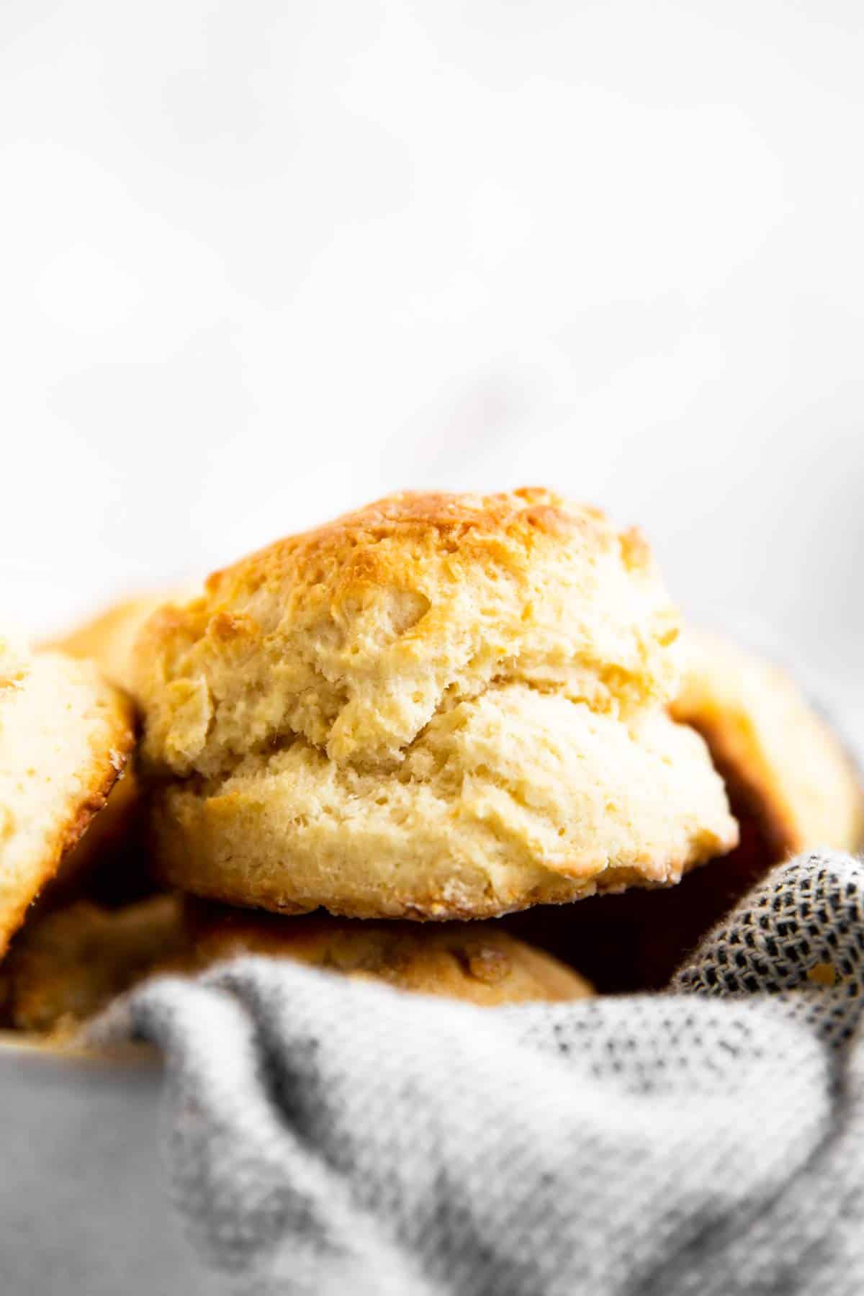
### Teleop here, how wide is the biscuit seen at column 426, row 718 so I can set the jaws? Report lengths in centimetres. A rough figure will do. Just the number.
6

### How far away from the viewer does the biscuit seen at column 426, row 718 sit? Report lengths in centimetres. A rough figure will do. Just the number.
24

